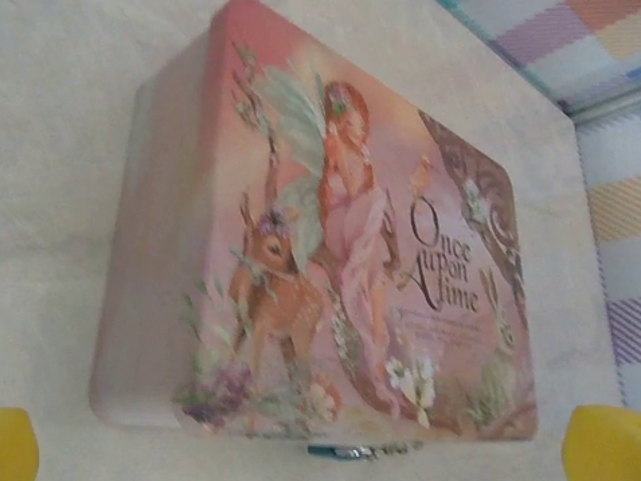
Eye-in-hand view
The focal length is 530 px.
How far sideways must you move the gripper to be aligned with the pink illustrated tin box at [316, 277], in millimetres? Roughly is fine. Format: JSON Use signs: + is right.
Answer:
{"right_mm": 8}
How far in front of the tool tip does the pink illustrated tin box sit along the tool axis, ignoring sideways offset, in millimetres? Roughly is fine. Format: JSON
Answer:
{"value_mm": 116}
